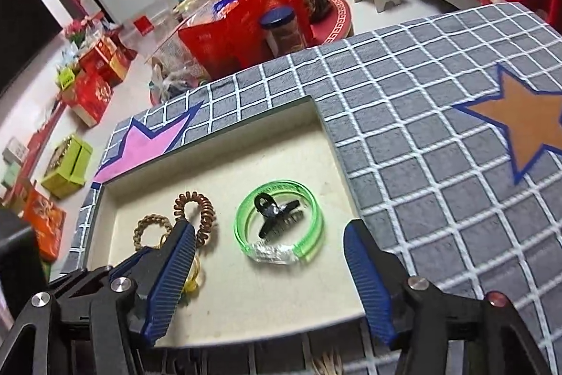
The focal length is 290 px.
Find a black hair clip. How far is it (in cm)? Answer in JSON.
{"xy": [280, 217], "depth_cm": 24.0}
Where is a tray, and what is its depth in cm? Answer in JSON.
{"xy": [245, 299], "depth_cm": 21.4}
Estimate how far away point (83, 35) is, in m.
2.30
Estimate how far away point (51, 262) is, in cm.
119.2
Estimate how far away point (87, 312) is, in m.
0.07
